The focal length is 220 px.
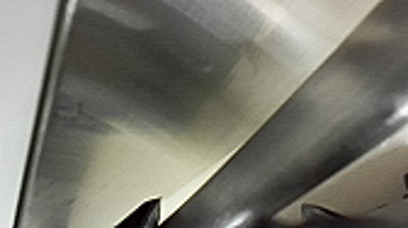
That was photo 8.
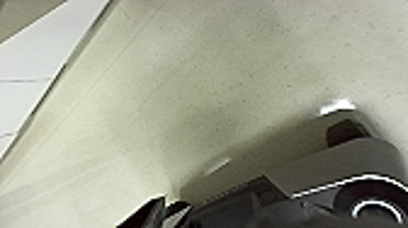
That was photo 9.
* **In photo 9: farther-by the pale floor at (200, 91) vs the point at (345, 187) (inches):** 16.7
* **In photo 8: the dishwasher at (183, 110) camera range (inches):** 8.6
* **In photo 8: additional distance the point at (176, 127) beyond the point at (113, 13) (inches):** 4.7
